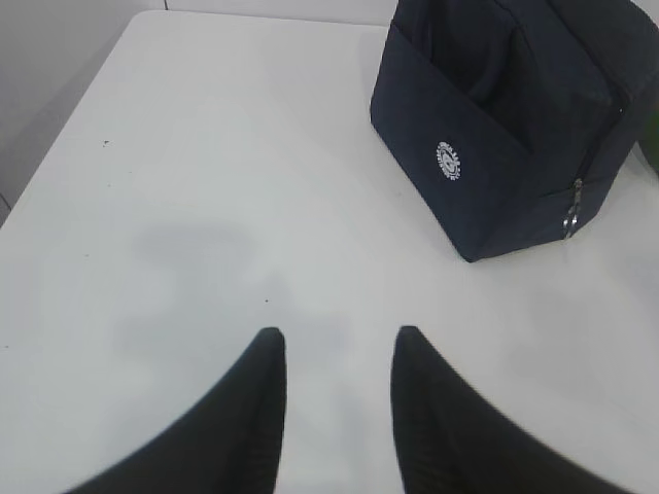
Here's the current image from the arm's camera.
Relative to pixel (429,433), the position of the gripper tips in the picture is higher.
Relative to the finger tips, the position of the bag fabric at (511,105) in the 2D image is higher.
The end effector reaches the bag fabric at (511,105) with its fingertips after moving 10.5 cm to the right, 3.3 cm up and 21.0 cm forward.
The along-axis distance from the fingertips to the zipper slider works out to 23.5 cm.
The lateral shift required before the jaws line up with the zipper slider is 16.5 cm to the right.
